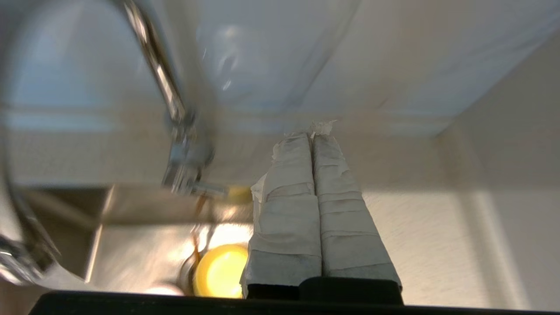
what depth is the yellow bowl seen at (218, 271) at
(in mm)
565 millimetres.
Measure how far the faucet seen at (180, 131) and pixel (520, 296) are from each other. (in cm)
51.7 centimetres.
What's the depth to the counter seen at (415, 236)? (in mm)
436 millimetres.
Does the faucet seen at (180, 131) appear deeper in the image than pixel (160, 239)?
No.
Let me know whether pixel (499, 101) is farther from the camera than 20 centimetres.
Yes.
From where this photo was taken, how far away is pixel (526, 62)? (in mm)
371 millimetres.
